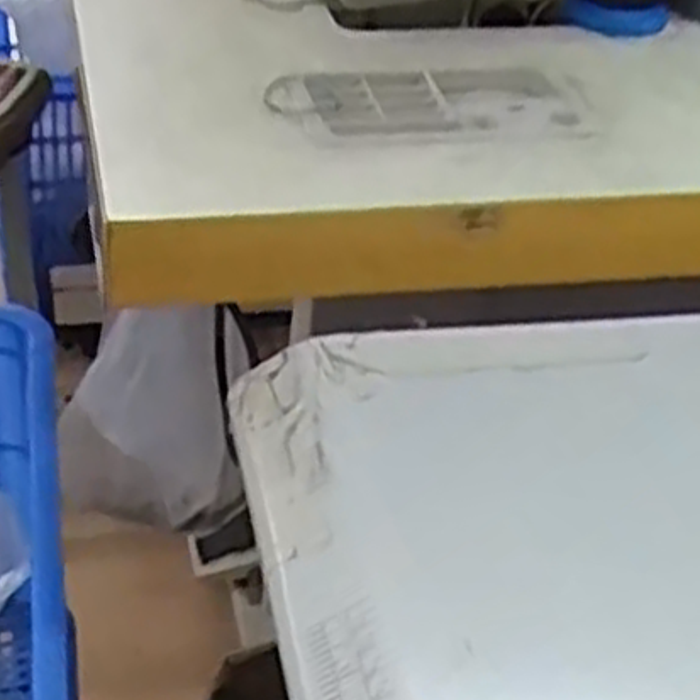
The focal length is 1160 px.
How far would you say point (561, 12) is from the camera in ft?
2.529

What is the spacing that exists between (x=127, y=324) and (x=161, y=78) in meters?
0.307

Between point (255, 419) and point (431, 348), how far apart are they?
0.284ft

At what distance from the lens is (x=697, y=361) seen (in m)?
0.536

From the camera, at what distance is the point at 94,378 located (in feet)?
3.076

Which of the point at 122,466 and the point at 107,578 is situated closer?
the point at 122,466

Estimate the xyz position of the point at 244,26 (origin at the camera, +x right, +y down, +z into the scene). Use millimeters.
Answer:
(-62, -184, 687)

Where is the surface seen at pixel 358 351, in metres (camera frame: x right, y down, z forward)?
(0.003, 0.001, 0.510)

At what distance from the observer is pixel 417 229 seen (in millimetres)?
548

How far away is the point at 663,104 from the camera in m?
0.668

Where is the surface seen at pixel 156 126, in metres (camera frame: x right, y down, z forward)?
(-0.102, -0.116, 0.616)

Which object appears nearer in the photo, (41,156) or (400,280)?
(400,280)

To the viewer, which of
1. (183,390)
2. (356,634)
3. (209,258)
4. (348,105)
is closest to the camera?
(356,634)

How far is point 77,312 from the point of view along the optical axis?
1598mm

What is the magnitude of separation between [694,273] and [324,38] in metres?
0.253

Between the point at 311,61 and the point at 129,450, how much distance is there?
0.420m

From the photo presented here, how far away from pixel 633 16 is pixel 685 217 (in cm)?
22.2

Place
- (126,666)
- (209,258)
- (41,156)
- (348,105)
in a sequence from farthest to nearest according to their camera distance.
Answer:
(41,156) → (126,666) → (348,105) → (209,258)

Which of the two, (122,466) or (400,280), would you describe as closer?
(400,280)

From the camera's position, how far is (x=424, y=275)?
0.560 m

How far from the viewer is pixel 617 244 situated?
1.899 feet

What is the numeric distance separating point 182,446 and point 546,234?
46.9 centimetres

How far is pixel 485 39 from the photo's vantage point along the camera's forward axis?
0.725 m
